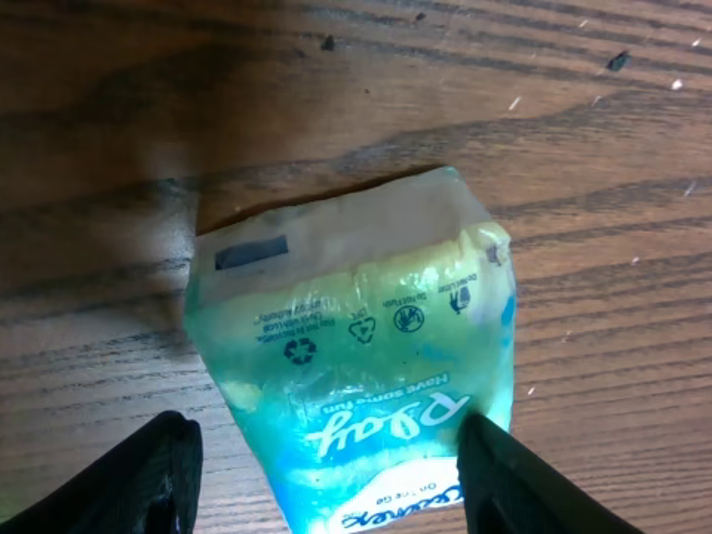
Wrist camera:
Q1. How far is the spot at pixel (666, 200) from where the picture was taken?
A1. 110 mm.

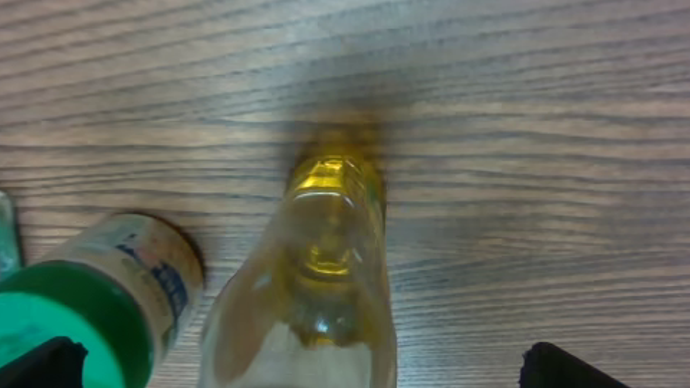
Q2. How far is the spot at pixel (607, 216) from where the picture was taken?
A2. 212 mm.

